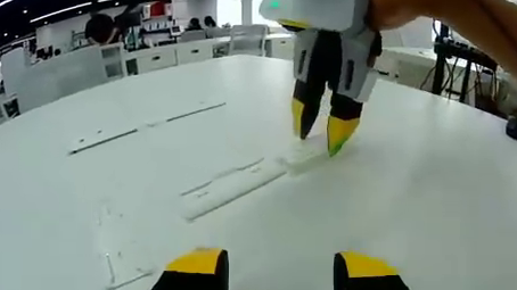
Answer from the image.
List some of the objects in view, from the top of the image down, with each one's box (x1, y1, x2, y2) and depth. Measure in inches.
- gray office chair: [229, 25, 268, 57], 96.6 in
- gray office chair: [205, 27, 230, 39], 137.1 in
- gray office chair: [178, 30, 207, 43], 135.0 in
- white cabinet: [266, 35, 294, 60], 112.6 in
- white cabinet: [177, 40, 215, 65], 84.2 in
- white cabinet: [137, 45, 177, 74], 76.5 in

